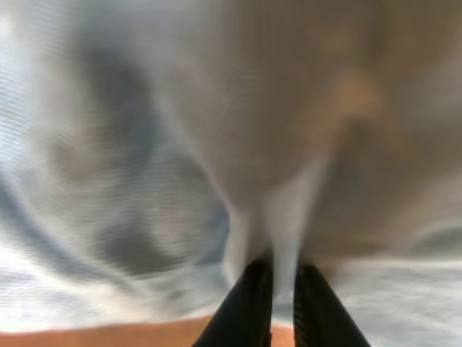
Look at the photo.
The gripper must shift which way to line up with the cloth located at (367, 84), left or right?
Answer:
Should be right.
